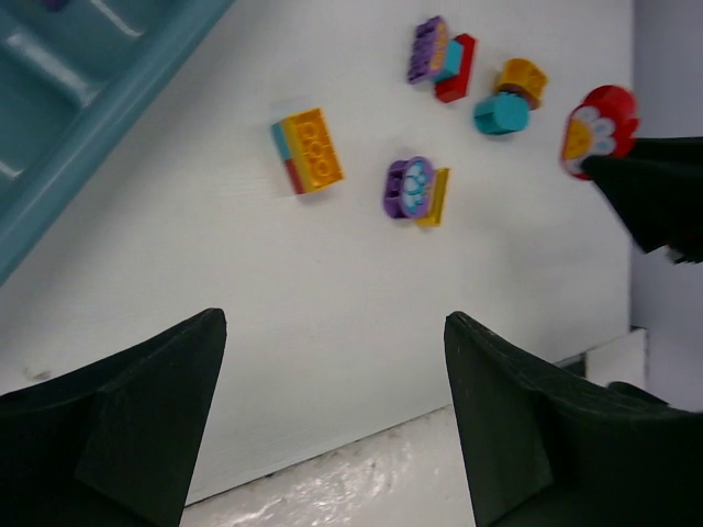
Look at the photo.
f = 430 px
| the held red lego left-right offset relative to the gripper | 186 millimetres right. |
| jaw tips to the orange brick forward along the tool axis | 219 millimetres. |
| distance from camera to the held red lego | 301 millimetres. |
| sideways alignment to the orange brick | 26 millimetres left. |
